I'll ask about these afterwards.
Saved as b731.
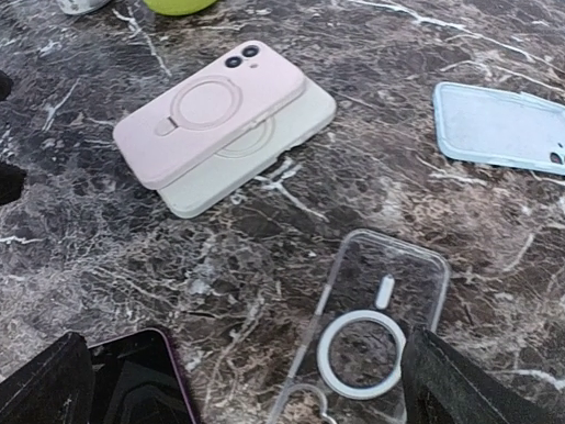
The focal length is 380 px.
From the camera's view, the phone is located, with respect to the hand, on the left.
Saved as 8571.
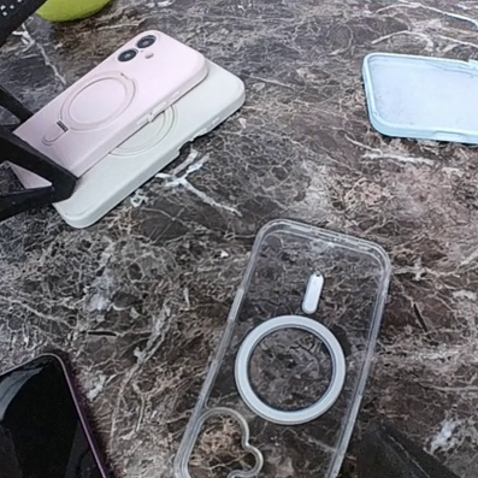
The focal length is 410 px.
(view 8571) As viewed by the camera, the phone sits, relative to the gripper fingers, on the left.
